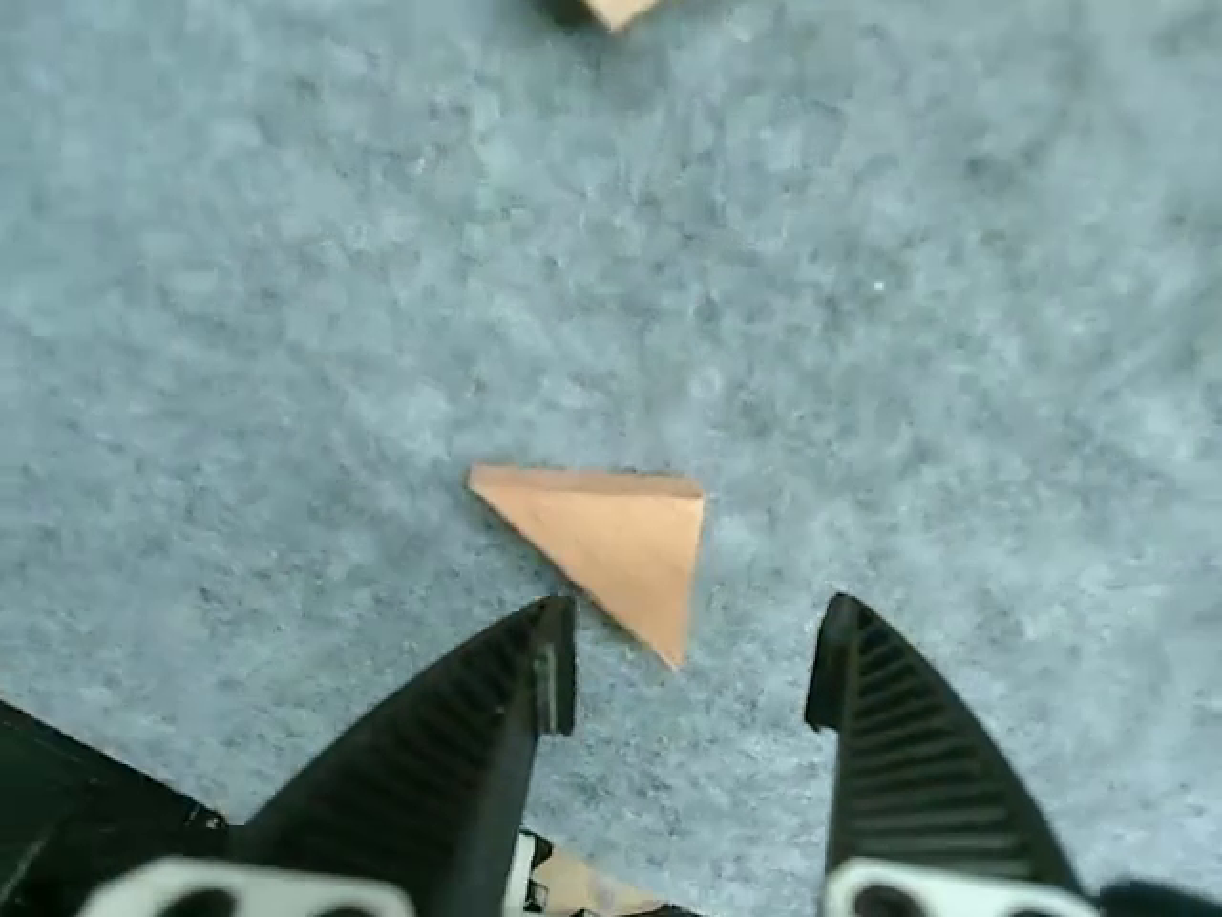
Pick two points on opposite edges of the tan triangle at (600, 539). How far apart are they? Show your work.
True size ≈ 2.1 cm
Edges: (567, 576), (660, 475)
Apparent size = √((660 - 567)² + (576 - 475)²) = 137 px
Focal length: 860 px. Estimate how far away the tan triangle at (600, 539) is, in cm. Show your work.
Distance = focal length × true size / apparent size = 860 × 2.1 / 137 = 13.2 cm
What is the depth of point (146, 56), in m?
0.109
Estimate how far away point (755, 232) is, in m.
0.117
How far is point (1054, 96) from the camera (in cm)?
10.8
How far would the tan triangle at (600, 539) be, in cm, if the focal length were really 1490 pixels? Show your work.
Distance = focal length × true size / apparent size = 1490 × 2.1 / 137 = 22.8 cm
